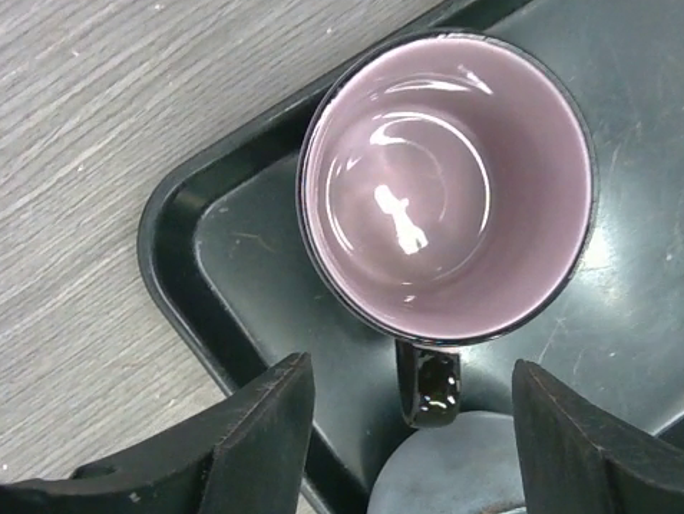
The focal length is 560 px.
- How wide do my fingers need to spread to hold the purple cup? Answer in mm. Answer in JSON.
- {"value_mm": 87}
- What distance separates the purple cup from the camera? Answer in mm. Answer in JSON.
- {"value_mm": 236}
